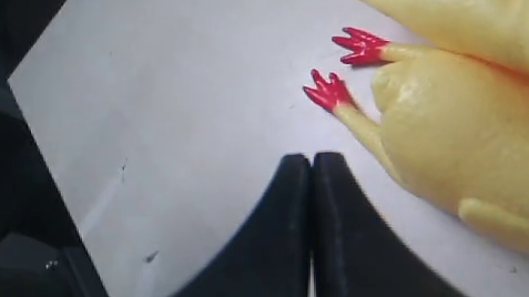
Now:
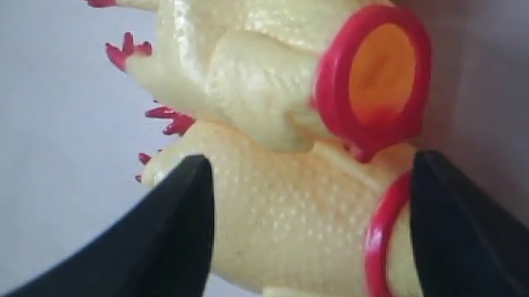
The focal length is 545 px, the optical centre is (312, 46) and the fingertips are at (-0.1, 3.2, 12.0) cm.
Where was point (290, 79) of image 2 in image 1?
out of view
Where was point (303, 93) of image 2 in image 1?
out of view
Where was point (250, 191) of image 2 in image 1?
[486, 118]
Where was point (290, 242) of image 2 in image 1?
[514, 169]
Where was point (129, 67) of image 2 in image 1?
out of view
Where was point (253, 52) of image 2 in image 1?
out of view
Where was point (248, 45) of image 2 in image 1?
out of view
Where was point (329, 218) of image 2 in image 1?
out of view
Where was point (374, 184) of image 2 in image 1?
out of view
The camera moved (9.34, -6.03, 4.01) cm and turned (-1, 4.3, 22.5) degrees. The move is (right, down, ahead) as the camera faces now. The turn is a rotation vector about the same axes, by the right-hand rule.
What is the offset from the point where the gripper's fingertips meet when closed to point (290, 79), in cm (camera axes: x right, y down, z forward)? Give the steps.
Same point in image 1: out of view, so can't triangulate
Depth by eye ~ 17.8 cm
Right of the camera = (x - centre x) * depth / focal length = (290 - 312) * 17.8 / 545 = -0.7 cm
Down from the camera = (y - centre y) * depth / focal length = (79 - 46) * 17.8 / 545 = 1.1 cm
From the fingertips = (right, down, depth) - fingertips = (-0.7, 1.1, 17.8) - (-0.1, 3.2, 12.0) = (-0.6, -2.1, 5.8) cm
Would the fingertips close on that exact spot? no
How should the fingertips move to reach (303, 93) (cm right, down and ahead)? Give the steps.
Same point in image 1: out of view, so can't triangulate
Depth by eye ~ 17.4 cm
Right of the camera = (x - centre x) * depth / focal length = (303 - 312) * 17.4 / 545 = -0.3 cm
Down from the camera = (y - centre y) * depth / focal length = (93 - 46) * 17.4 / 545 = 1.5 cm
From the fingertips = (right, down, depth) - fingertips = (-0.3, 1.5, 17.4) - (-0.1, 3.2, 12.0) = (-0.2, -1.7, 5.4) cm
Would the fingertips close on that exact spot? no
